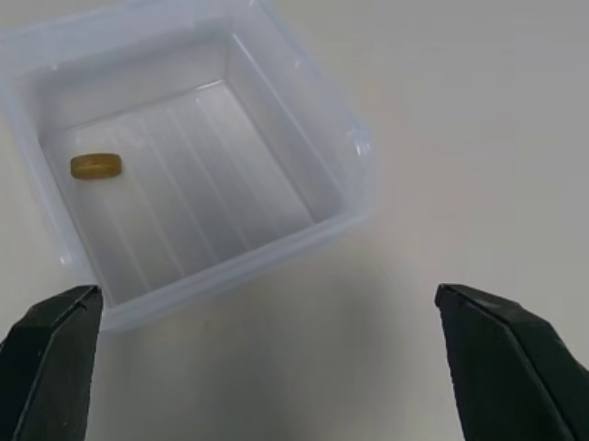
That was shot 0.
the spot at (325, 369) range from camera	190 millimetres
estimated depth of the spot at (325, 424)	180 millimetres
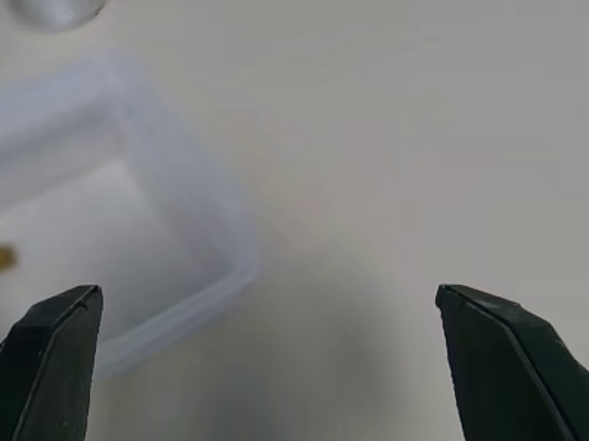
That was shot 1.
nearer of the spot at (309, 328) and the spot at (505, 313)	the spot at (505, 313)
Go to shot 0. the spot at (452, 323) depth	119 millimetres
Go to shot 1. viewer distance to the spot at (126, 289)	208 millimetres
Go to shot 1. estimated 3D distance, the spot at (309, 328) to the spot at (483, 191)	103 millimetres
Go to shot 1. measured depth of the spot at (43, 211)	230 millimetres
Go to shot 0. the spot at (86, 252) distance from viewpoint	201 millimetres
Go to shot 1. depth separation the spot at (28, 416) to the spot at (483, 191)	180 millimetres
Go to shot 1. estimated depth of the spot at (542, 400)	86 millimetres
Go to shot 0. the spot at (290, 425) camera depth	178 millimetres
